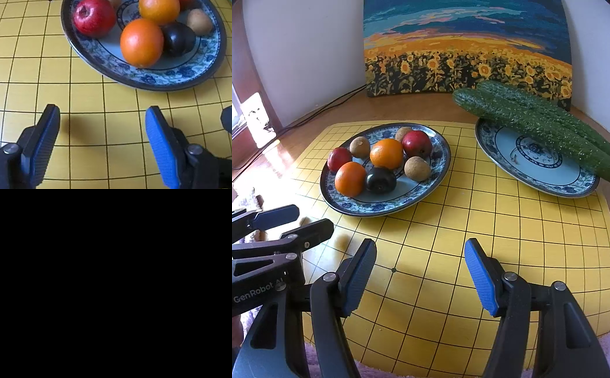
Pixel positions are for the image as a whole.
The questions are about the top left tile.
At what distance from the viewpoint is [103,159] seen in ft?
0.410

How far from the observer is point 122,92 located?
0.145 meters

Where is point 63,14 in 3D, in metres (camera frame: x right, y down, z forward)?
(-0.041, -0.061, 0.145)

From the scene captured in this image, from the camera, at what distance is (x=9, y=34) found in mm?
152

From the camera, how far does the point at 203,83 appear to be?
0.155 meters

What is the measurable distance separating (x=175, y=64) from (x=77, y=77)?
0.076 metres

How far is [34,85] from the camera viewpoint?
13.8 cm

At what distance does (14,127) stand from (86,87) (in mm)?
58

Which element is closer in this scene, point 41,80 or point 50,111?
point 50,111

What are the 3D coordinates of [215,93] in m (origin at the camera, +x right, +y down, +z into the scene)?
(0.082, 0.002, 0.153)

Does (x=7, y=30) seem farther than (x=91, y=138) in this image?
Yes

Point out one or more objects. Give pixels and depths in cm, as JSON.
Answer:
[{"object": "yellow grid board", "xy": [10, 63], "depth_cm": 14.2}, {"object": "red apple", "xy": [93, 16], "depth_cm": 13.1}, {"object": "dark plum", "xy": [179, 38], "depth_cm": 13.7}, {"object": "fruit plate", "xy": [208, 59], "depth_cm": 15.3}]

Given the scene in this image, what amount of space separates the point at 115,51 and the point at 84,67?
0.027 metres

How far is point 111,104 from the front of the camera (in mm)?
140

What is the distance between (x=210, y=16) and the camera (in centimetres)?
17.3

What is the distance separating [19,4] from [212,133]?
0.205 meters

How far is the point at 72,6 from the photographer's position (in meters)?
0.156

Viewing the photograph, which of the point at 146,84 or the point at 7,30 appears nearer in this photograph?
the point at 146,84
